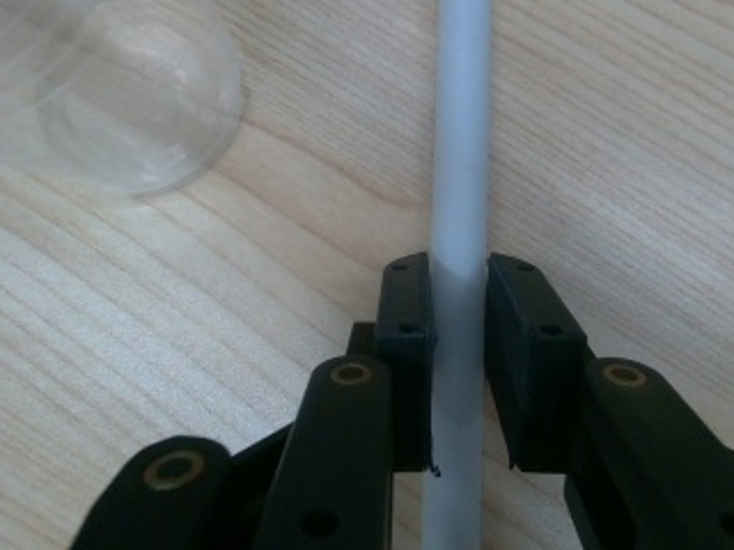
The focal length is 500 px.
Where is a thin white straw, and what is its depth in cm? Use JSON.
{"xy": [457, 147], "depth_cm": 9.2}
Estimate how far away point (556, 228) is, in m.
0.115
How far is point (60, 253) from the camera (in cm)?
11.4
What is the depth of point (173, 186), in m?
0.115
